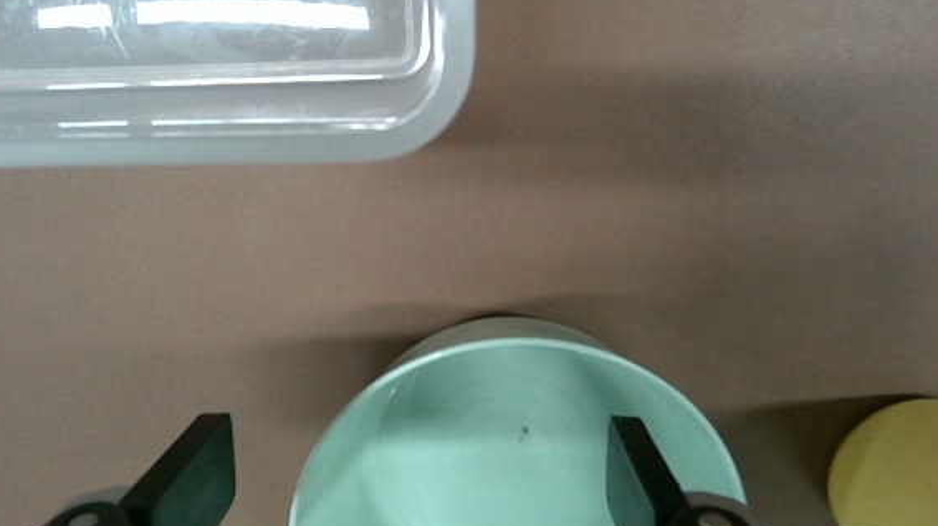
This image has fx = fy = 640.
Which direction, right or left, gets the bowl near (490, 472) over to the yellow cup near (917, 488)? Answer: right
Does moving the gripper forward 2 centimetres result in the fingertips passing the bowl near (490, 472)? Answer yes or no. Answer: no
